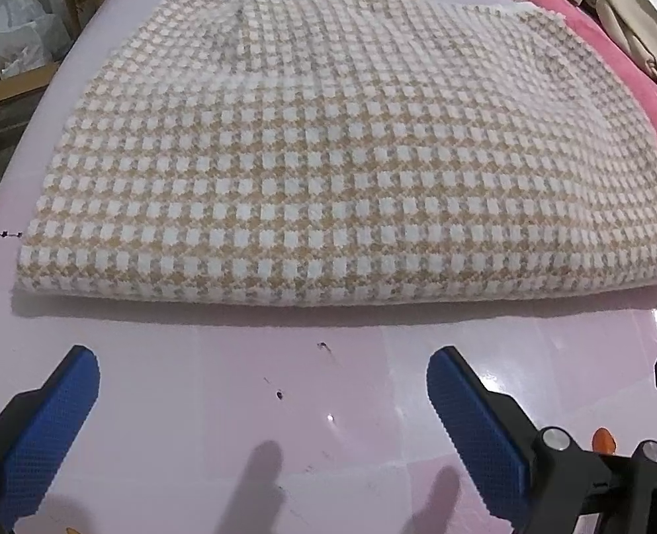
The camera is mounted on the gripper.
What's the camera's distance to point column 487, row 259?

about 186 millimetres

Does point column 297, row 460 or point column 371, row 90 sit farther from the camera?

point column 371, row 90

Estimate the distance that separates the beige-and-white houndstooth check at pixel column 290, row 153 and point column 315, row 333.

about 89 millimetres

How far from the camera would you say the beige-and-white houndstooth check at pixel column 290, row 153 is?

about 191 millimetres

